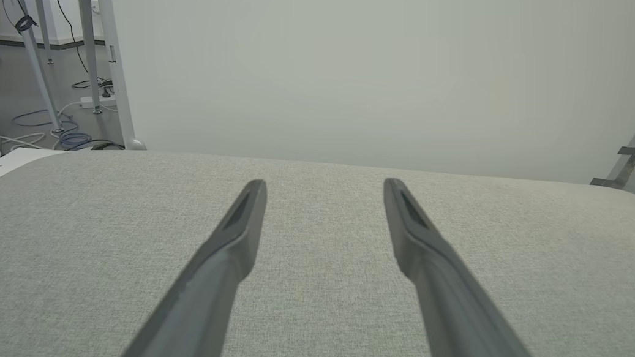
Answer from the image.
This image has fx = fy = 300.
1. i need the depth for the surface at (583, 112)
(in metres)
0.651 metres.
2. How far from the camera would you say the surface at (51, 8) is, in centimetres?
234.4 centimetres.
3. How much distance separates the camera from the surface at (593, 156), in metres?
0.712 metres.
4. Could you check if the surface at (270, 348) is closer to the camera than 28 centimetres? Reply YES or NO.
YES.
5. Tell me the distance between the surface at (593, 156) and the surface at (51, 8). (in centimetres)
362.5 centimetres.
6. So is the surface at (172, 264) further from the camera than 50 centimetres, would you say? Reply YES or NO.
NO.
